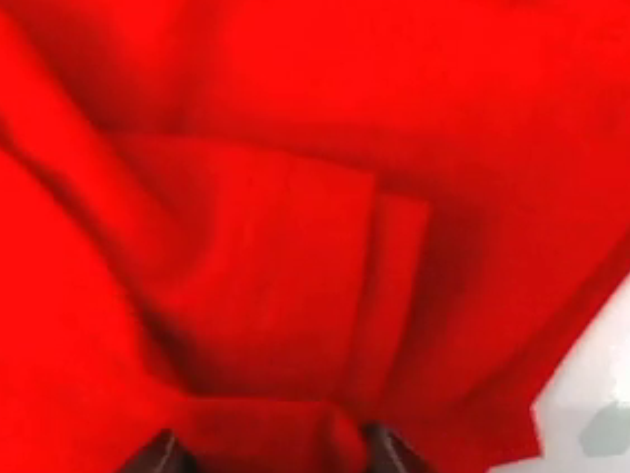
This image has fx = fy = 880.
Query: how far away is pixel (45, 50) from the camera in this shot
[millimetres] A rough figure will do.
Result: 160 mm
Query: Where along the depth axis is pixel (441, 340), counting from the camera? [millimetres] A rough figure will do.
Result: 149 mm
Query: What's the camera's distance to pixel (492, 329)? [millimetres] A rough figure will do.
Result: 149 mm
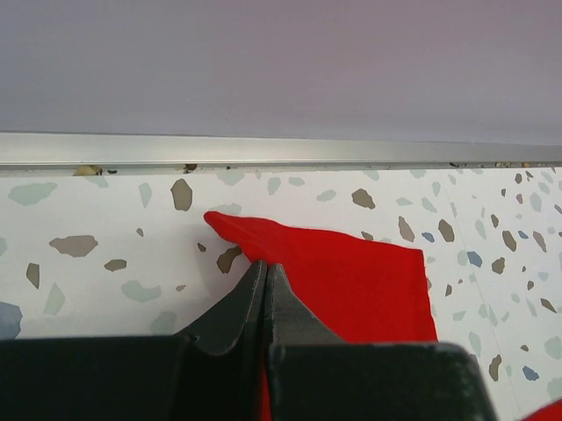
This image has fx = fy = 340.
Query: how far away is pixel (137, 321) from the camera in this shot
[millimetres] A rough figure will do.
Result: 173 mm
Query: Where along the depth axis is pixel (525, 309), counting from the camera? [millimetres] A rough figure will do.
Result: 273 mm
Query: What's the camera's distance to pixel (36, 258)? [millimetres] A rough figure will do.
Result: 167 mm
